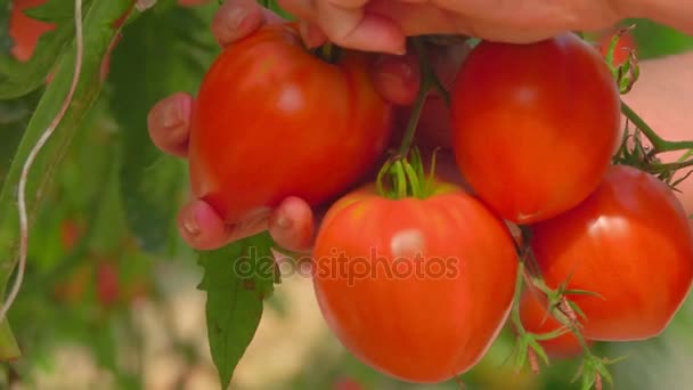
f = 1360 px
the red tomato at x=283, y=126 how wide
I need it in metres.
0.076 m
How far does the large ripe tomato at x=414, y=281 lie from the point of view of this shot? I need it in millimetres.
480 mm
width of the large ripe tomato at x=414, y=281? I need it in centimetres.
7.2 cm
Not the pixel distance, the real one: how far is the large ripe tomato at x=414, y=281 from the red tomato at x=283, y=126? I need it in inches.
3.2 in
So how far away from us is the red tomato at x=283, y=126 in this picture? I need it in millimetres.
512 mm
